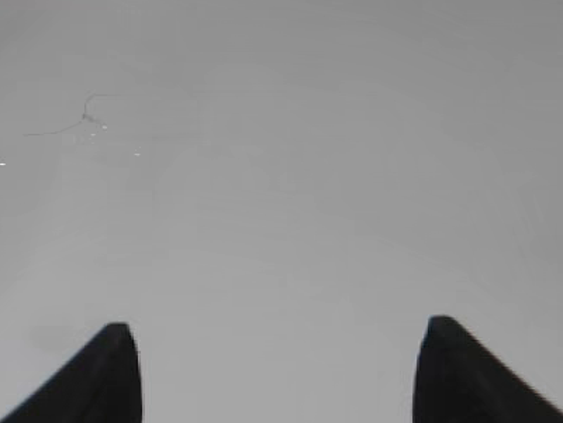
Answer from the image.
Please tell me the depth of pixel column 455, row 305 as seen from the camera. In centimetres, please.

Around 37.0 centimetres

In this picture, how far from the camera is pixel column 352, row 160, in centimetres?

Around 43.5 centimetres

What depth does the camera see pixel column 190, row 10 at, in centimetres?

Around 52.3 centimetres

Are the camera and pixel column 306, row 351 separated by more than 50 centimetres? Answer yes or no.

No

